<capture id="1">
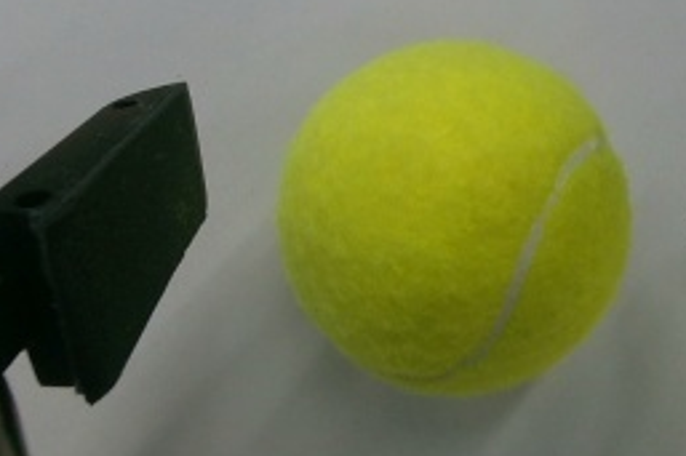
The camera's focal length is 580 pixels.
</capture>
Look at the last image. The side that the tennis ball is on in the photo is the right.
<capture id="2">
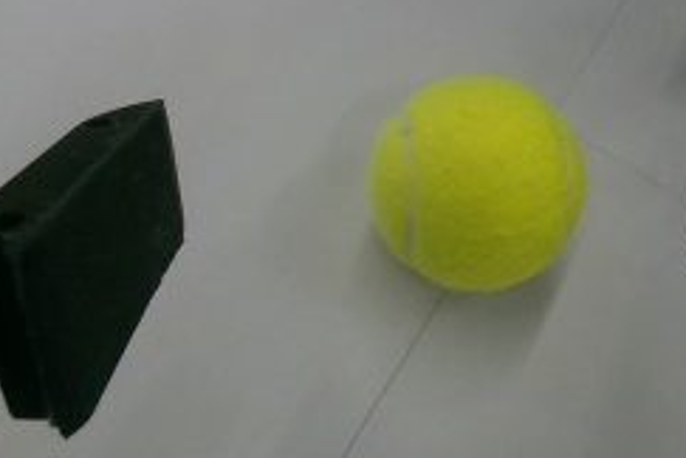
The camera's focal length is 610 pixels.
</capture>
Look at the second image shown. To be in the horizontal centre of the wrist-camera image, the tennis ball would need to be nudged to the left.
